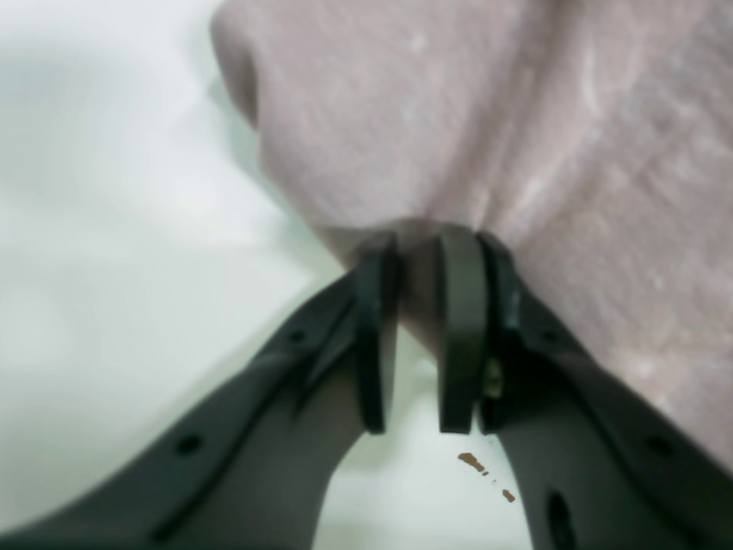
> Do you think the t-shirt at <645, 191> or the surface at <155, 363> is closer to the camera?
The t-shirt at <645, 191>
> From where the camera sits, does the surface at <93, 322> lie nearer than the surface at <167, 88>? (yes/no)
No
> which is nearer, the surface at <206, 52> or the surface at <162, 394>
The surface at <206, 52>
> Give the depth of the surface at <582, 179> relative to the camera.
11.4 cm
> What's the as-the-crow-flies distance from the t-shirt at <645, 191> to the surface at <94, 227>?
14.1 cm
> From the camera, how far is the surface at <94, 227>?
12.7 cm
